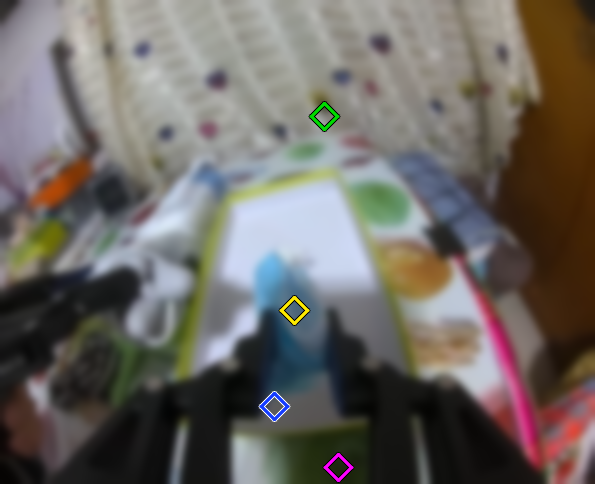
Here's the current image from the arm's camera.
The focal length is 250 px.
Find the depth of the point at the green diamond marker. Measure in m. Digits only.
0.632

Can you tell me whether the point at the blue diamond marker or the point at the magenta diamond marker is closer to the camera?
point at the magenta diamond marker

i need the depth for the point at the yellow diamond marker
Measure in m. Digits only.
0.112

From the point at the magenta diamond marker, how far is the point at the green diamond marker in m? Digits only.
0.719

